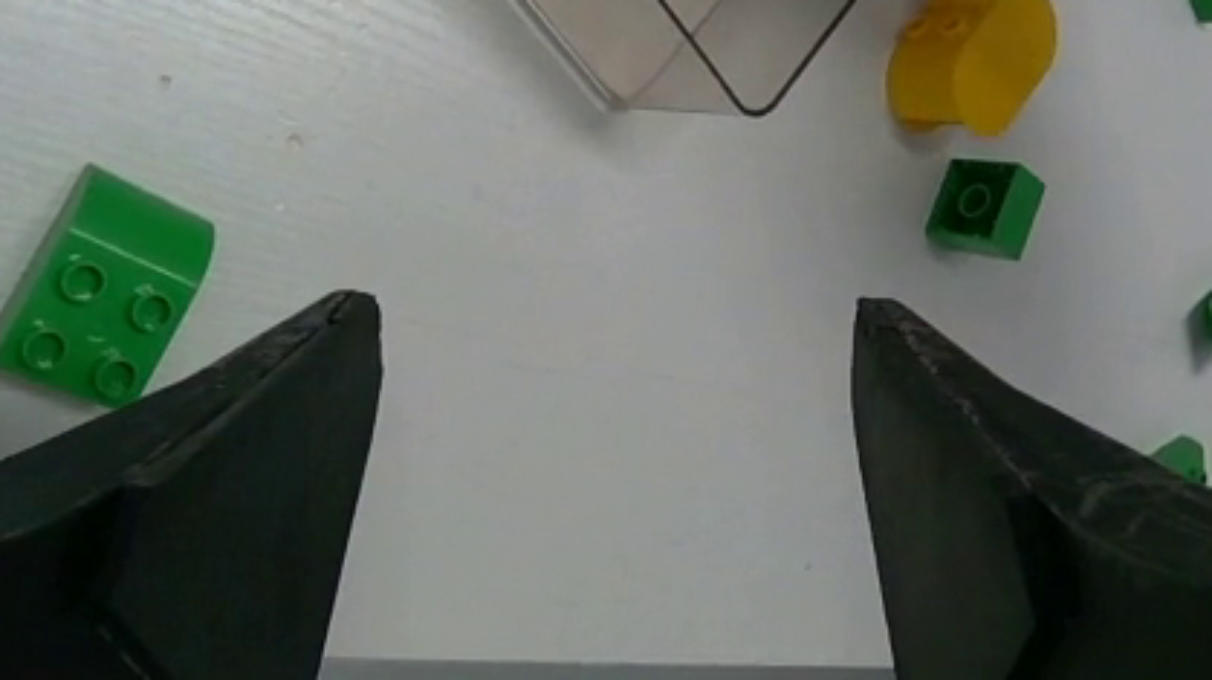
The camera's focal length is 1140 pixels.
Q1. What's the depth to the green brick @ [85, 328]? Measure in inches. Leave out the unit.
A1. 10

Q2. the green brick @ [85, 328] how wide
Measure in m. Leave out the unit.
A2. 0.03

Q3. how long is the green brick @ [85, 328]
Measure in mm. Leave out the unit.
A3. 48

